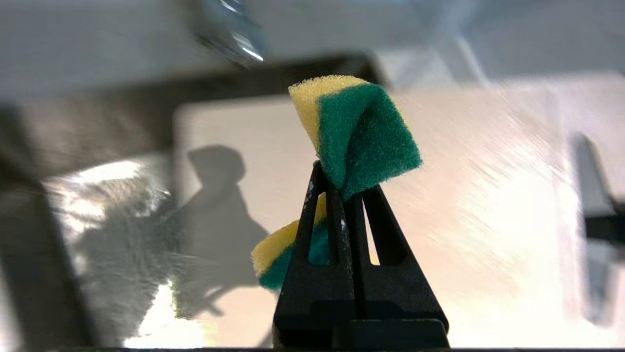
The real-world distance between the spot at (x=67, y=201) and the spot at (x=186, y=62) is approximately 11.1 inches.
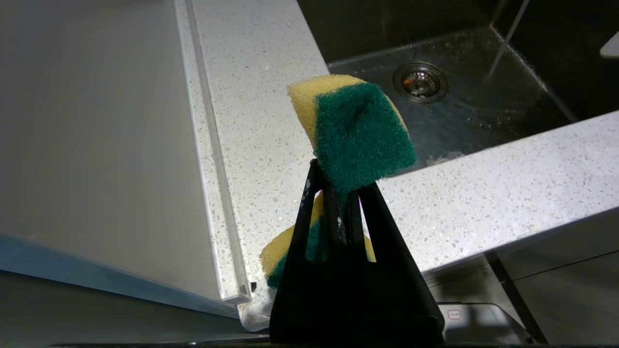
The real-world distance between the spot at (x=441, y=120) and the counter at (x=483, y=193) is approximately 14.6 inches.
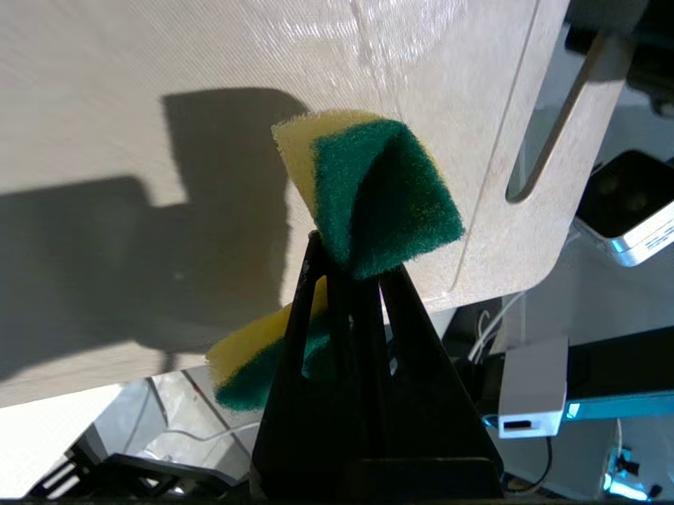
The real-world distance between the spot at (x=505, y=365) and the spot at (x=663, y=27) is approximately 18.3 inches.
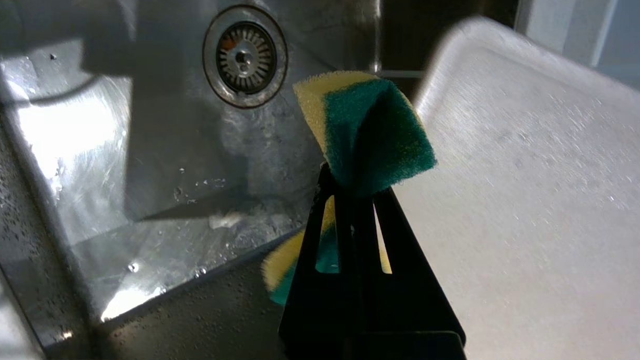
The real-world distance between the spot at (x=11, y=21) and the spot at (x=302, y=48) is approximately 11.0 inches.
